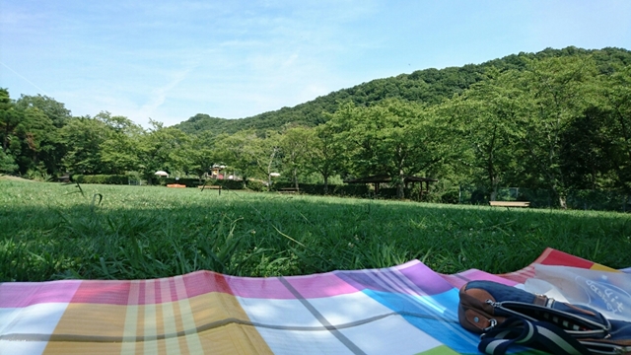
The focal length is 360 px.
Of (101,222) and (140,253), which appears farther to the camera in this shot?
(101,222)

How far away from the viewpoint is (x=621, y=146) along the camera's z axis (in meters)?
16.0

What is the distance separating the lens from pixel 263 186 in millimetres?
26969

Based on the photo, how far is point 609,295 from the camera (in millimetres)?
1332

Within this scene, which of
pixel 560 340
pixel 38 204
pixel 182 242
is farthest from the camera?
pixel 38 204

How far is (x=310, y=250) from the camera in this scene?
1878 millimetres

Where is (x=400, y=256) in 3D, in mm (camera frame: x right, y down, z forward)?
(447, 416, 1882)

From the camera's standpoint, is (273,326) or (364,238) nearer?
(273,326)

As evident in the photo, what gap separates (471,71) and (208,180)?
31620 millimetres

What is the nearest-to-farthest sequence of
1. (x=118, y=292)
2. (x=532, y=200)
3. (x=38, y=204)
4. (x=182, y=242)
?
(x=118, y=292) < (x=182, y=242) < (x=38, y=204) < (x=532, y=200)

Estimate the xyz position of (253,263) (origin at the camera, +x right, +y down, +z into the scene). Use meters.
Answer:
(-0.29, 0.41, 1.71)

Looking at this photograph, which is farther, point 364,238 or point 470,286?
point 364,238

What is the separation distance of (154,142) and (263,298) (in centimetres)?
3305

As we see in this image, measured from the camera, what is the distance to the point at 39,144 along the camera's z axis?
30.4 meters

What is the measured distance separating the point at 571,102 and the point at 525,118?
2655mm

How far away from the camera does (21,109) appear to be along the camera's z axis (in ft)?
108

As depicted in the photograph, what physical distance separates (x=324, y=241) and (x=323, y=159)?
2218 centimetres

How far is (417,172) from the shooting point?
71.8 ft

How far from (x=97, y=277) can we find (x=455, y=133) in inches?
788

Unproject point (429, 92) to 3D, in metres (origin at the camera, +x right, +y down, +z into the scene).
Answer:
(9.55, -7.15, 30.12)

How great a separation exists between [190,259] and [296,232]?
2.71 feet

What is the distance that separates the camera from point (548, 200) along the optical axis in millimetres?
16234

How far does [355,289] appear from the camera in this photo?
4.66 feet
